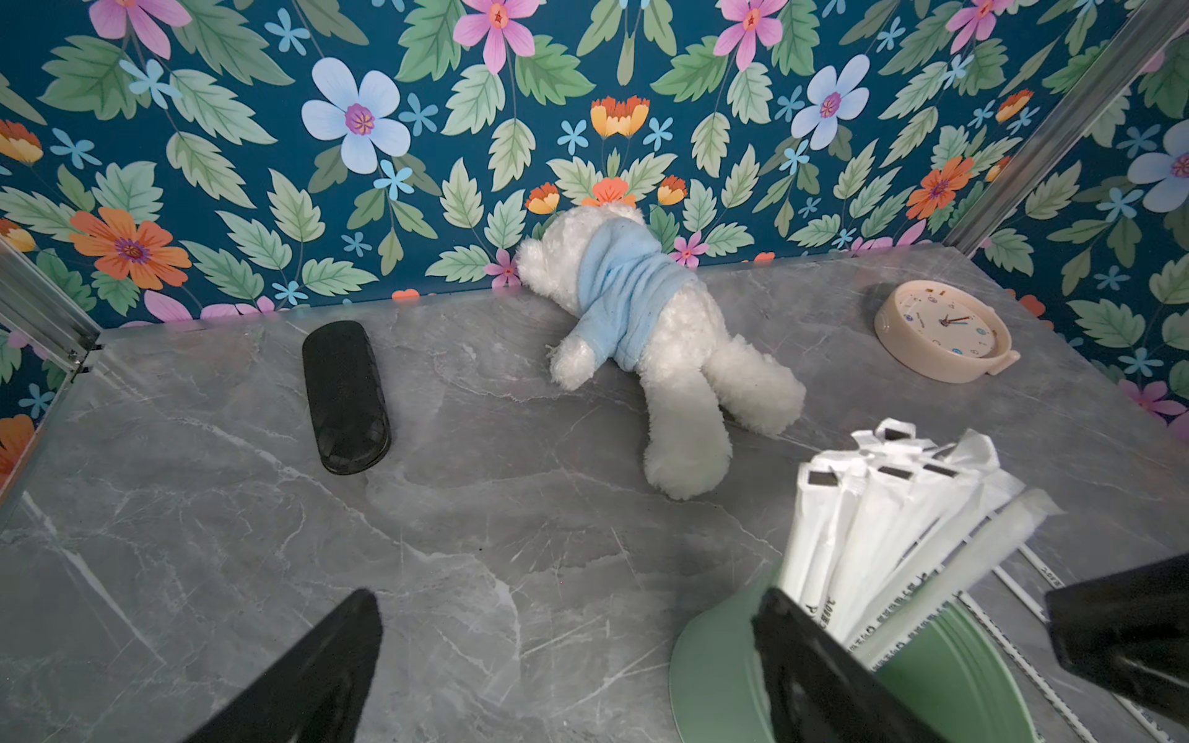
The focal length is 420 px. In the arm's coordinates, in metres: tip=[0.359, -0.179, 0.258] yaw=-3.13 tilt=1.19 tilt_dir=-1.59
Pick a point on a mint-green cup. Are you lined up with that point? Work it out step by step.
Mint-green cup: at (951, 679)
Where the gripper would land if lowered straight down: (547, 711)
Error right in the image ≈ 0.169 m
Error up in the image ≈ 0.000 m
Image right, in the arm's axes = (cos(yaw), sin(yaw)) = (cos(-3.13), sin(-3.13)) = (-1.000, -0.012)
Image up, in the arm's axes = (-sin(yaw), cos(yaw)) = (0.012, -1.000)
Move = error right · image right + error up · image up = 0.169 · (-1.000, -0.012) + 0.000 · (0.012, -1.000) = (-0.169, -0.002) m
Goal = tip + move = (0.359, -0.179) + (-0.169, -0.002) = (0.190, -0.181) m
Distance to move = √((-0.169)² + (-0.002)²) = 0.169 m
Lined up (within 0.02 m)? 0.169 ≥ 0.02, so no
